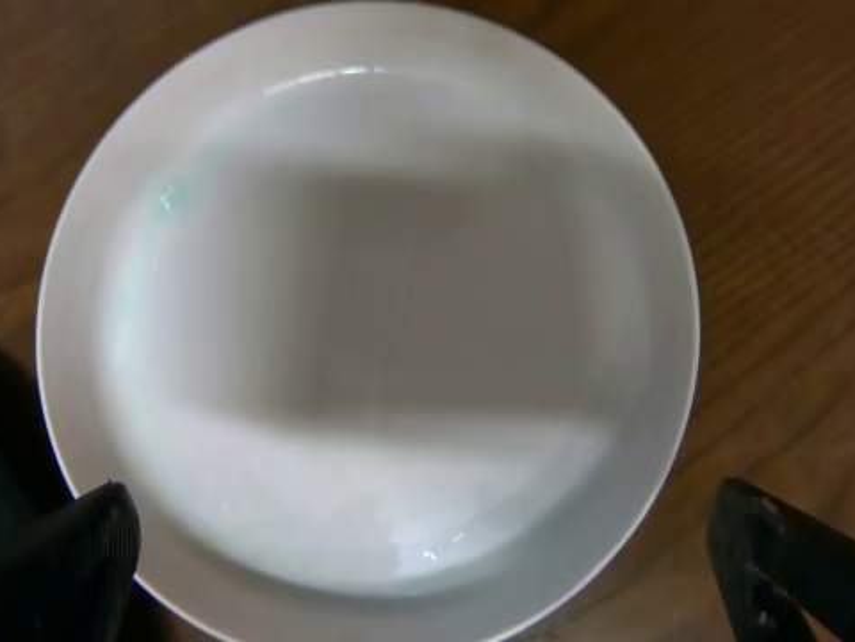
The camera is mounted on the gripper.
What distance is the white plate at [367, 320] from the robot's fingertips? Measure in m. No need to be exact.
Answer: roughly 0.10 m
